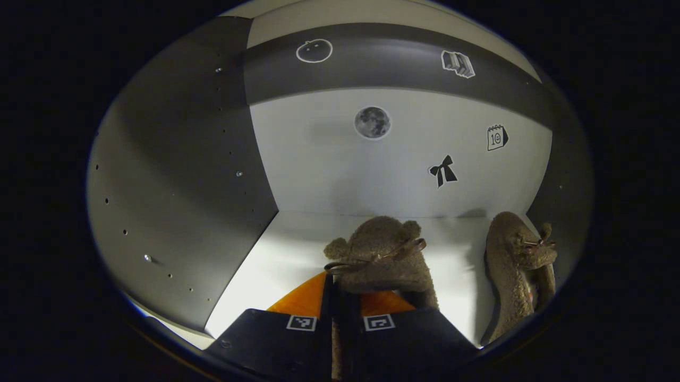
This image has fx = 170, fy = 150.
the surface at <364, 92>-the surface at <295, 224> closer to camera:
surface at <364, 92>
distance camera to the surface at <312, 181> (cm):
21.9
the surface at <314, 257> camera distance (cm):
20.0
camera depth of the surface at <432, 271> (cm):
15.9
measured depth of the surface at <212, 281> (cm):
12.2
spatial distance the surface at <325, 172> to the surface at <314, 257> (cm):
12.3
